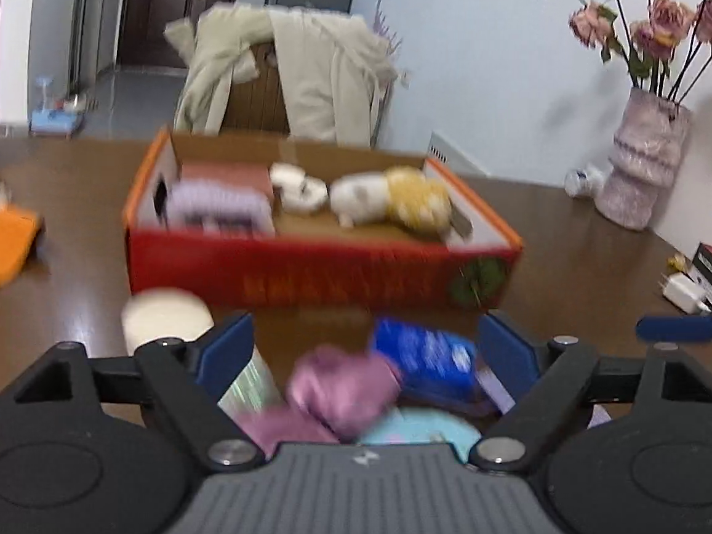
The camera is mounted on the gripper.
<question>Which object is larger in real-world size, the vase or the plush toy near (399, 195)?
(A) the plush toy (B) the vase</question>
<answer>B</answer>
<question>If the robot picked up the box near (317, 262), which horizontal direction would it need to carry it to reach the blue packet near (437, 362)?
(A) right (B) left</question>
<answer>A</answer>
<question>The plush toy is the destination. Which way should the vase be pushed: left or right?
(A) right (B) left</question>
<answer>B</answer>
